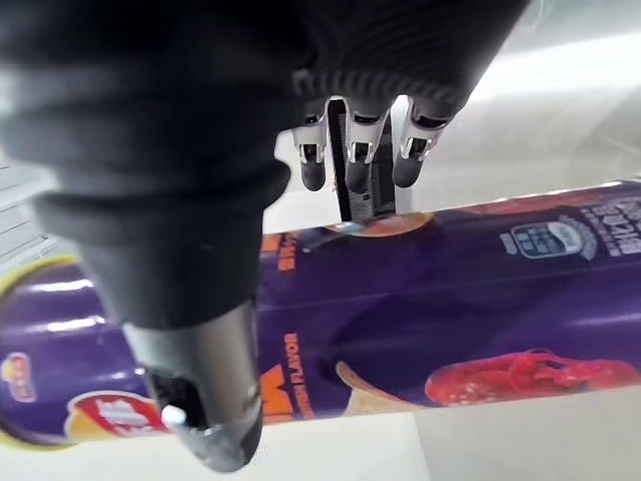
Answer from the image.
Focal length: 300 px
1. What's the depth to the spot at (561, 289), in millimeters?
~75 millimeters
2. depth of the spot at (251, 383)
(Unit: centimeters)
~7.2 centimeters
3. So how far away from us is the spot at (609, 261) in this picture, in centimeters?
~7.6 centimeters
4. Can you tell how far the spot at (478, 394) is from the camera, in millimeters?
~79 millimeters
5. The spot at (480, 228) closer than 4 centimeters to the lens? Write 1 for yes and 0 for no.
0
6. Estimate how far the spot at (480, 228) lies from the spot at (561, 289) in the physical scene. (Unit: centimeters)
~2.4 centimeters
